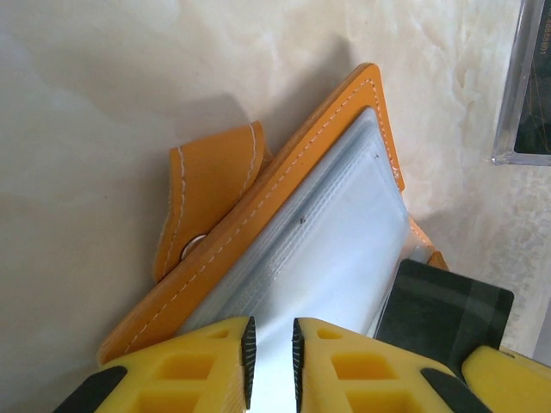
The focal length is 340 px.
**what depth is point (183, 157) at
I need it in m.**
About 0.070 m

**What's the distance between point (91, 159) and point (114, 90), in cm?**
About 1.4 cm

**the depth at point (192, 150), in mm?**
About 71 mm

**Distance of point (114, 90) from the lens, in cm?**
About 6.5 cm

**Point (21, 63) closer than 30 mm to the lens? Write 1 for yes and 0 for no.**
0

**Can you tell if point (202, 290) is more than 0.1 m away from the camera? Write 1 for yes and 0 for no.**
0

